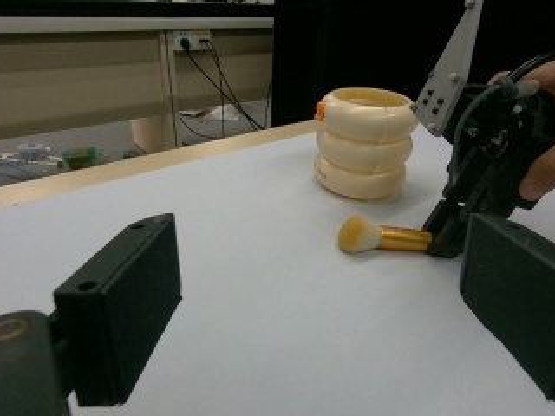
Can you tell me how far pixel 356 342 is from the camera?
0.784 ft

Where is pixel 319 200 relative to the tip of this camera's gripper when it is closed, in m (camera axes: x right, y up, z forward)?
(0.031, 0.015, 0.286)

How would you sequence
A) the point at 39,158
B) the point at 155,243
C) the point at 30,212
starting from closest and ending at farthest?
the point at 155,243 → the point at 30,212 → the point at 39,158

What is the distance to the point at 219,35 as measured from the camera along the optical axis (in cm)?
158.6

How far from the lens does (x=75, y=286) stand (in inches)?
2.59

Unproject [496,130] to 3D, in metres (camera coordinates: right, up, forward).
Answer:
(0.147, 0.052, 0.245)

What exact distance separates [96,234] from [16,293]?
7.8 cm

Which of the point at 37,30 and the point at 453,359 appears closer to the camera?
the point at 453,359

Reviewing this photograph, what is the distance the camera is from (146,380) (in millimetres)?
211

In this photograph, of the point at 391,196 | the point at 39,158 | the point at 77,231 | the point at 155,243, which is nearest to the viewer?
the point at 155,243

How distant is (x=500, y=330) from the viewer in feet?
0.277

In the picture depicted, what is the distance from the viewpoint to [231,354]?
0.749 ft

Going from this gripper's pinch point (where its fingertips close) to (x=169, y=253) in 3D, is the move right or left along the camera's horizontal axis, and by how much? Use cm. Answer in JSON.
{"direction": "left", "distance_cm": 4.1}

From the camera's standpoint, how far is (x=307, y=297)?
10.73 inches

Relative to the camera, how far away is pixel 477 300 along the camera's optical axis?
93 mm

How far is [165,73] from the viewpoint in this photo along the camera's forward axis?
1522 mm

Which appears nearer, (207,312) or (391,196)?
(207,312)

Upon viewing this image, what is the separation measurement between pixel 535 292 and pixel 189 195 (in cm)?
35.5

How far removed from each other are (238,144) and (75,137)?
1789mm

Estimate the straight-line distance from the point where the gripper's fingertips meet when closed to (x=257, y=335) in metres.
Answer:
0.152

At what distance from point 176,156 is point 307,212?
0.753ft

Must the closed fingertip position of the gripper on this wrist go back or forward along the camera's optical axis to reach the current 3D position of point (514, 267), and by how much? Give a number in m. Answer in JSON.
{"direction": "back", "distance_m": 0.032}

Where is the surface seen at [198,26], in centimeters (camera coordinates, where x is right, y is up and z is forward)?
(-31.2, 72.0, 149.4)

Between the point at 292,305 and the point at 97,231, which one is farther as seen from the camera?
the point at 97,231

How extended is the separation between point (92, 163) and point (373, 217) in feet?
5.565

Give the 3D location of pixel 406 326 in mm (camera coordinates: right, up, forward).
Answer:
(88, -81, 252)

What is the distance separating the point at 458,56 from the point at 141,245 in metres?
0.248
